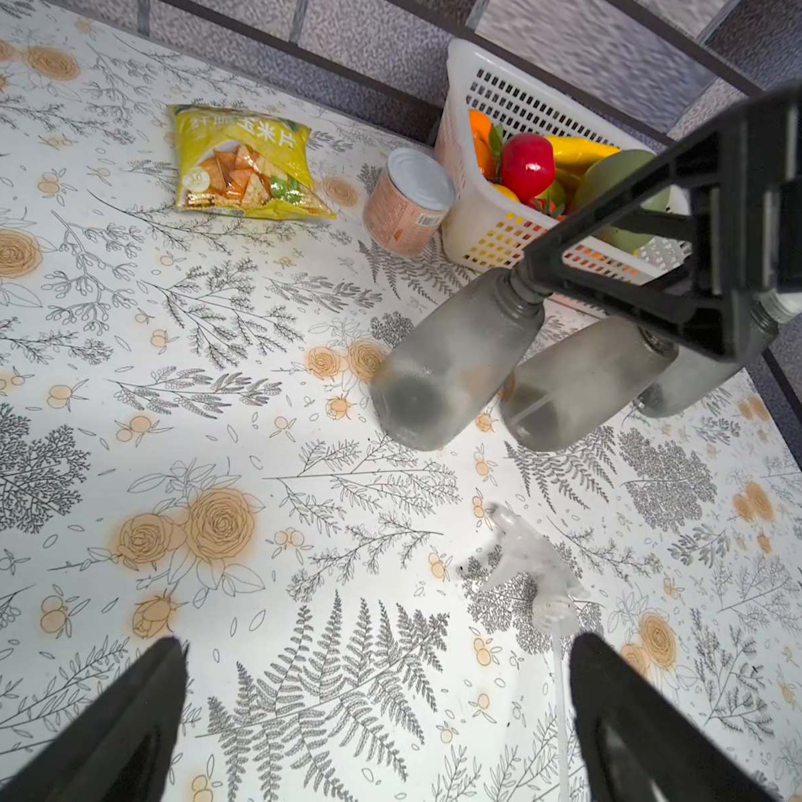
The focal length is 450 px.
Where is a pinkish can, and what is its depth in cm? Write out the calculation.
Location: (412, 196)
Endpoints: (376, 187), (442, 219)
Size in pixels = sqrt((442 - 376)^2 + (219 - 187)^2) = 73 px
Physical size: about 6.8 cm
Distance from the camera = focal length * physical size / size in pixels = 450 * 6.8 / 73 = 41.9 cm
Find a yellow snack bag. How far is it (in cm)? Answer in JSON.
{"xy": [242, 152], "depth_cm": 36.4}
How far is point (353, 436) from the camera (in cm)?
34.2
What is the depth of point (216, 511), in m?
0.277
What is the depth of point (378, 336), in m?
0.400
